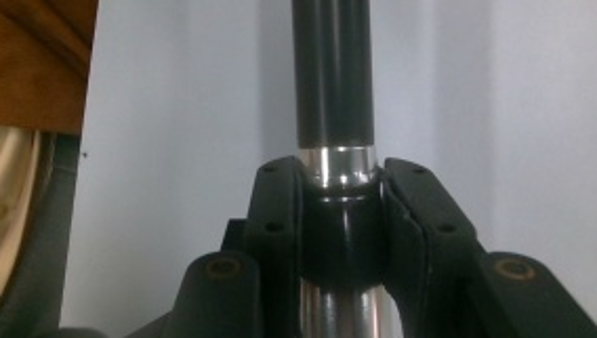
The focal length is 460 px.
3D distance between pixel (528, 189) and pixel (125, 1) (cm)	16.7
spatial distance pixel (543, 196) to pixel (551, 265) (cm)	2.4
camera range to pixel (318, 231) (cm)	8.5
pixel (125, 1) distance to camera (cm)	18.0
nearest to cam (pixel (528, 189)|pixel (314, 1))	pixel (314, 1)
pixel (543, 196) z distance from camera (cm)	15.6
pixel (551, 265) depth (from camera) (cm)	15.4
